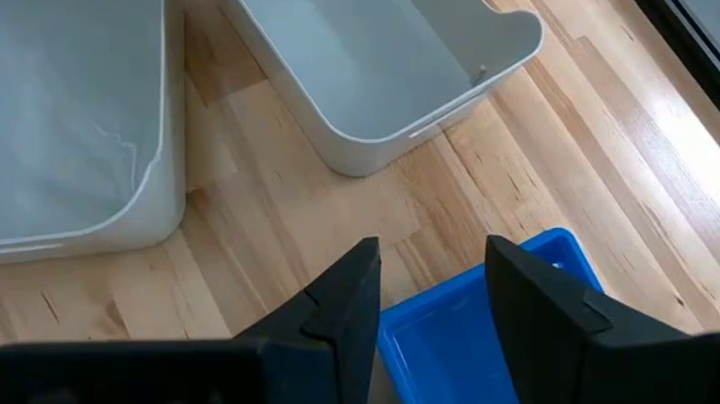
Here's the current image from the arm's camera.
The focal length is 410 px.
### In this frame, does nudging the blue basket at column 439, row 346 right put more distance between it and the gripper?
Yes.

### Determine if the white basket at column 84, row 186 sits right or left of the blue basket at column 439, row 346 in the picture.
Left.

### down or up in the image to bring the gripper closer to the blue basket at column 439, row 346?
Down.

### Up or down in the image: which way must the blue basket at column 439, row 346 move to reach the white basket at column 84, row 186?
Up.

